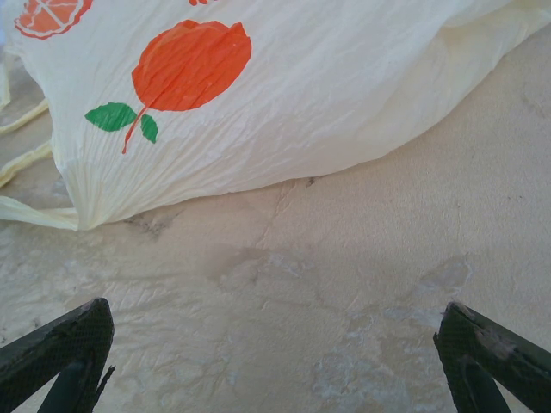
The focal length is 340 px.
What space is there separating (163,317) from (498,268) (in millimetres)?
160

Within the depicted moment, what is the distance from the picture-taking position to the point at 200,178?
6.13 inches

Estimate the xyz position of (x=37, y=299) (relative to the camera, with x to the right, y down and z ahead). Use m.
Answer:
(-0.125, 0.050, 0.178)

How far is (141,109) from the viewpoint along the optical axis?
0.14m

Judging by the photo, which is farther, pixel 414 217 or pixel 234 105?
pixel 414 217

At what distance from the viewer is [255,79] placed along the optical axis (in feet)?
0.48

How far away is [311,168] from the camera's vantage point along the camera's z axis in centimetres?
17.2

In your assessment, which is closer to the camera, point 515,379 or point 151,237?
point 515,379

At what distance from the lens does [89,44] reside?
16.1cm

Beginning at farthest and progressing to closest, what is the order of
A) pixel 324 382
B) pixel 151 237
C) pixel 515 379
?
pixel 151 237, pixel 324 382, pixel 515 379

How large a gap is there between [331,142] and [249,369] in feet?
0.35

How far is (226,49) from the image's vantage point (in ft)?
0.49

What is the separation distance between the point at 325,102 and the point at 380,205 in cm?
6.9

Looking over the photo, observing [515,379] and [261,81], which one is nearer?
[515,379]

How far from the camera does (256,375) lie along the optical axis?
14.2 cm

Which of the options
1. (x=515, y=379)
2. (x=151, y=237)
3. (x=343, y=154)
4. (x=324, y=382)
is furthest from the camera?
(x=151, y=237)

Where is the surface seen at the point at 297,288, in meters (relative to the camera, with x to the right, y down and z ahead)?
(0.012, 0.041, 0.164)

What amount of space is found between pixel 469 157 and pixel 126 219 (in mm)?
207

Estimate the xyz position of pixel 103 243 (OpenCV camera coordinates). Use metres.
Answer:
(-0.098, 0.023, 0.195)

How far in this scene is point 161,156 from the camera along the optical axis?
0.481 feet

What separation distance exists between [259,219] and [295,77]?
3.13 inches

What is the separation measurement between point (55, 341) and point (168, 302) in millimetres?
95

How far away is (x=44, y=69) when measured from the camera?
168mm
